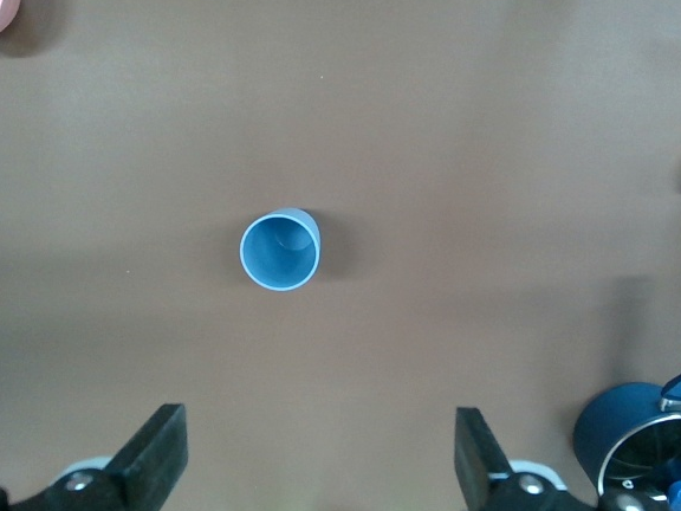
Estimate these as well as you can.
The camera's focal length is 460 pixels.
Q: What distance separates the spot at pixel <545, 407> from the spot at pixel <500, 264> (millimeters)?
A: 214 mm
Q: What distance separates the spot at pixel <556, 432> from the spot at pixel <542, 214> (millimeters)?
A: 305 mm
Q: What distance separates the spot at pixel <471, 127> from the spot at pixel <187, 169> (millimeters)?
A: 332 mm
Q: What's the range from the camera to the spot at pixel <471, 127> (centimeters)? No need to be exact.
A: 51 cm
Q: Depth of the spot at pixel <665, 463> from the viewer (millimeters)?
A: 524 mm
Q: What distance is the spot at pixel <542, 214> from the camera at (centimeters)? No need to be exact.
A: 53 cm
